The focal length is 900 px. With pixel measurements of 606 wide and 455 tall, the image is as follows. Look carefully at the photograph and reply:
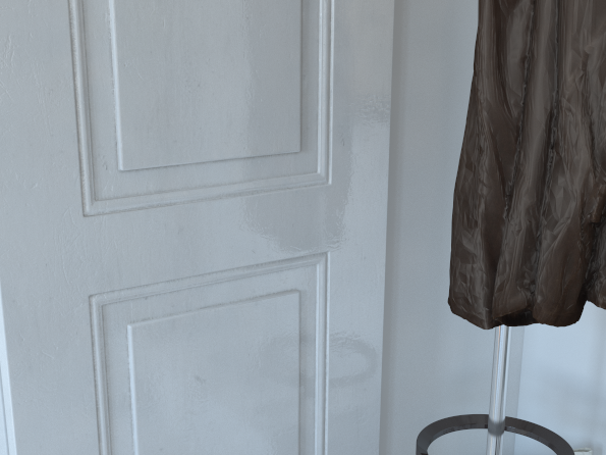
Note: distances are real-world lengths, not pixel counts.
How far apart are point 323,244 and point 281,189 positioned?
13 centimetres

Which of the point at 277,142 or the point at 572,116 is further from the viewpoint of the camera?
the point at 277,142

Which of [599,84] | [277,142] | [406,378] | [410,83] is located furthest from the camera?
[406,378]

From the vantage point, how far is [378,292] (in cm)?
157

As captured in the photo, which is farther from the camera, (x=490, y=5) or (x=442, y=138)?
(x=442, y=138)

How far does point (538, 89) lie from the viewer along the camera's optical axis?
3.96 ft

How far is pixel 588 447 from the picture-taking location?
1858 millimetres

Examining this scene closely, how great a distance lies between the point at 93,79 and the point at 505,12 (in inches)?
21.6

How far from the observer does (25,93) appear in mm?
1153

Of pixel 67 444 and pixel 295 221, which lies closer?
pixel 67 444

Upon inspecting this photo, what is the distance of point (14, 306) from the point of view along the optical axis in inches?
47.1

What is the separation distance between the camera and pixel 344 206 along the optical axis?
1492 millimetres

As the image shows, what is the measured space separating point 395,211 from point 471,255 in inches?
14.9

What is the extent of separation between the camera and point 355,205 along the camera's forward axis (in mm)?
1505

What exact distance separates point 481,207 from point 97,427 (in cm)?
64

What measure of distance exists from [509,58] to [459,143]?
52 cm

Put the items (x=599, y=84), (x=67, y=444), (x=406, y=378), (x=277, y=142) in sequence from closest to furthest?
(x=599, y=84)
(x=67, y=444)
(x=277, y=142)
(x=406, y=378)

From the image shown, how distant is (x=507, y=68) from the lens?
1222 mm

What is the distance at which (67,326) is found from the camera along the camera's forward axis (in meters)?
1.25

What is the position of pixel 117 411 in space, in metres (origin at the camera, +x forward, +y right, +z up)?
(1.33, -0.28, -0.27)

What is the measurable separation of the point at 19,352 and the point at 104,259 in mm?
171

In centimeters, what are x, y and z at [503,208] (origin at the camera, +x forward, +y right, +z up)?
(126, 28, 3)

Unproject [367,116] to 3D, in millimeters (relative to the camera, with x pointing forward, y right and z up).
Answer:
(1482, 104, 178)
